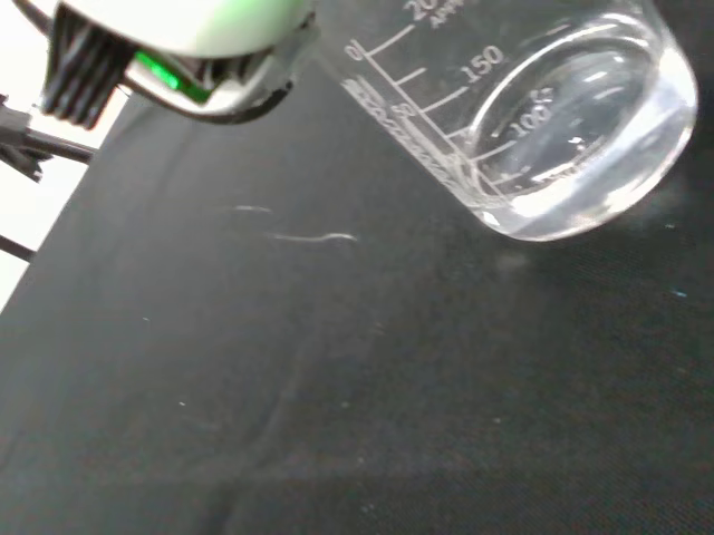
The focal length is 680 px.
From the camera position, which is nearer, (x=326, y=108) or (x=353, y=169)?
(x=353, y=169)

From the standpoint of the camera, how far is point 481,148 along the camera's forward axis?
0.528 feet

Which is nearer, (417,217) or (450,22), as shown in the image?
(450,22)

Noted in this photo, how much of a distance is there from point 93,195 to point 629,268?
54.6 cm

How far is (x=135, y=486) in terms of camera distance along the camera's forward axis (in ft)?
0.862

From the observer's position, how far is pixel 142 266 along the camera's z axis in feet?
1.325

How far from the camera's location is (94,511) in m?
0.275

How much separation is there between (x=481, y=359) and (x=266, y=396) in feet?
0.294

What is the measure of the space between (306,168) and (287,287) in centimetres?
7.3

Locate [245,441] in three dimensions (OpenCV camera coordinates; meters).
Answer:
(-0.038, 0.058, 0.227)

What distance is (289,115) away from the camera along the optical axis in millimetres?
369

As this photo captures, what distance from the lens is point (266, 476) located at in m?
0.209

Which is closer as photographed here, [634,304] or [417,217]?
[634,304]

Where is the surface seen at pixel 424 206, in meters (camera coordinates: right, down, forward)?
(0.022, -0.021, 0.229)

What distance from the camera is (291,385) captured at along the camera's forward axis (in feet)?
0.742

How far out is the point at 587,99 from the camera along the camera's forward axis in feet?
0.501

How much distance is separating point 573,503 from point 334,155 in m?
0.200

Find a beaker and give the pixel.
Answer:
[547,123]
